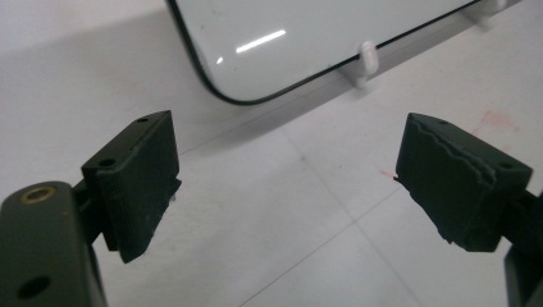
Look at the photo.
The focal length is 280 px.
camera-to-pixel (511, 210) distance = 6.8 cm
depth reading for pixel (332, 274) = 14.7 cm
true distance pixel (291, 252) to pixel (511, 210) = 10.5 cm
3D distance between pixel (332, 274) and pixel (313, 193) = 4.6 cm
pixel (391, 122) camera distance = 20.3 cm
